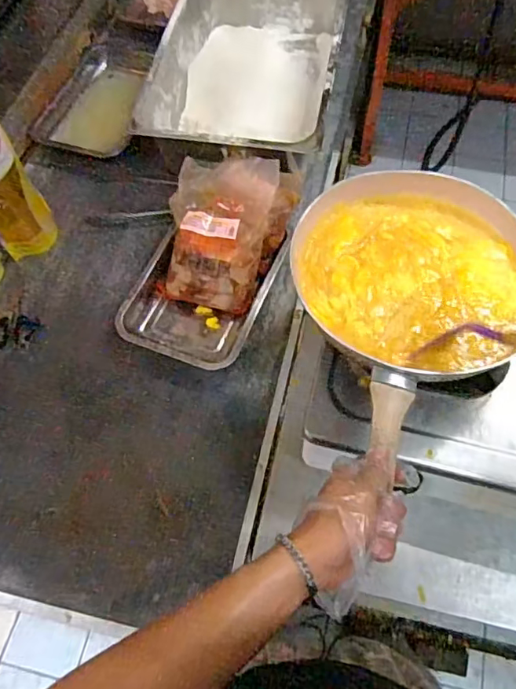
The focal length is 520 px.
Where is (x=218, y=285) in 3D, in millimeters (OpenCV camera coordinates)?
(-61, -92, 822)

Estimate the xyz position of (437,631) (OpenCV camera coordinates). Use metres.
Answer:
(0.443, 0.706, 1.297)

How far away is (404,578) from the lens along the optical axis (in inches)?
27.21

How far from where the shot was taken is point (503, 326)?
626 millimetres

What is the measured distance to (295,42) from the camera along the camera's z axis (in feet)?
3.883

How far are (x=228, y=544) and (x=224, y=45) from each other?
105.5cm

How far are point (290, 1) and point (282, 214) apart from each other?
621 mm

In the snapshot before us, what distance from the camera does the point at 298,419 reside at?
780 mm

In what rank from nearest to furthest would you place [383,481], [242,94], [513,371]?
[383,481], [513,371], [242,94]

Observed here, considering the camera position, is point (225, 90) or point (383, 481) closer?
point (383, 481)

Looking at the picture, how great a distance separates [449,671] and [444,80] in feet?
6.010

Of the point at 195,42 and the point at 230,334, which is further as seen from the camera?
the point at 195,42

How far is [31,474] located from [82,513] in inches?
3.80

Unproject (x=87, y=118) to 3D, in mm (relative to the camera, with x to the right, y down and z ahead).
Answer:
(-358, -477, 1109)

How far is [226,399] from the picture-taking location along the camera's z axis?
807mm

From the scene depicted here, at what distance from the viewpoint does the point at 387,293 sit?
64.9cm

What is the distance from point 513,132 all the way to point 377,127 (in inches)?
20.33

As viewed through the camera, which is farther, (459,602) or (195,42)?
(195,42)

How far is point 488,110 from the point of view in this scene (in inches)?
74.79

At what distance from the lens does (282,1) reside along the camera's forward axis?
45.15 inches

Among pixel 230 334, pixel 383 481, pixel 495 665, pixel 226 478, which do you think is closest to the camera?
pixel 383 481

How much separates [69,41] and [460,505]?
127.3 cm

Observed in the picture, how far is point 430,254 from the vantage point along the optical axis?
0.672m
